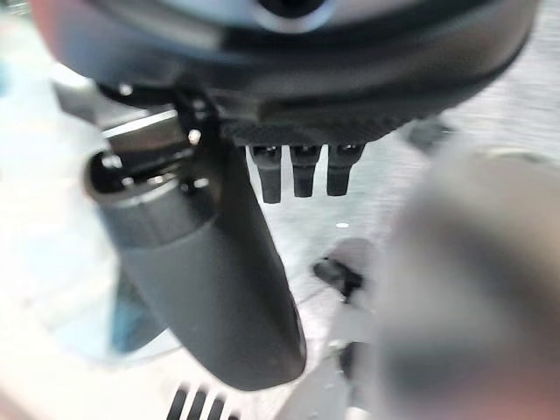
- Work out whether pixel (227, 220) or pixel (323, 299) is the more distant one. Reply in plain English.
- pixel (323, 299)
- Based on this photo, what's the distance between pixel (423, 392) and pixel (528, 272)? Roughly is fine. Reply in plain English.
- My estimate is 4 centimeters.
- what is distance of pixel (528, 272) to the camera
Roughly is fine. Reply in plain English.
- The depth is 7 centimeters.
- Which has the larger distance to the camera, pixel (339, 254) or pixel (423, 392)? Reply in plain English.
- Pixel (339, 254), I'd say.
